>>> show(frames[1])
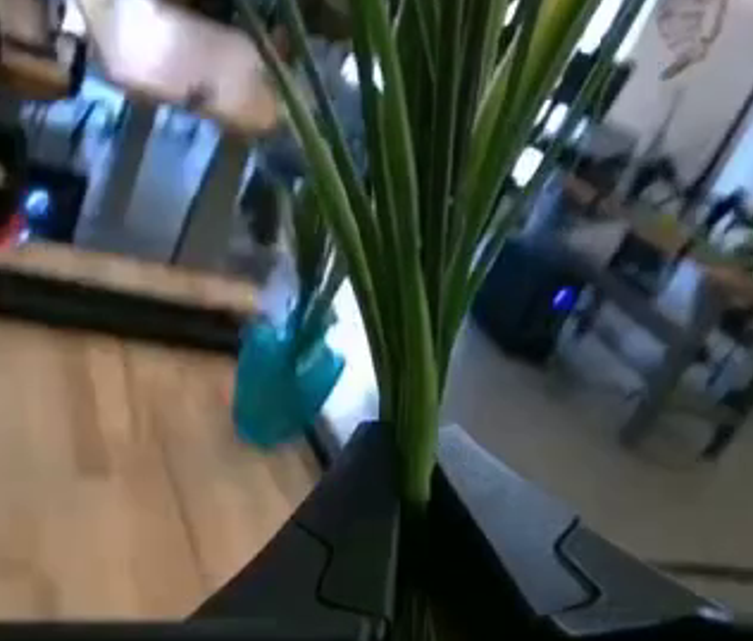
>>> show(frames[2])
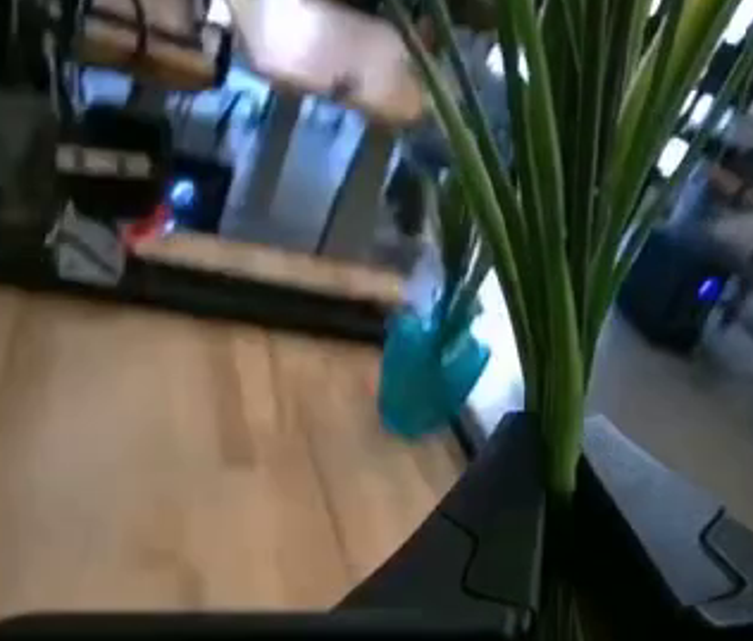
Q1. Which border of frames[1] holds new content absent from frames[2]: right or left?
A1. right

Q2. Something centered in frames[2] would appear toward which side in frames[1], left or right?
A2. left

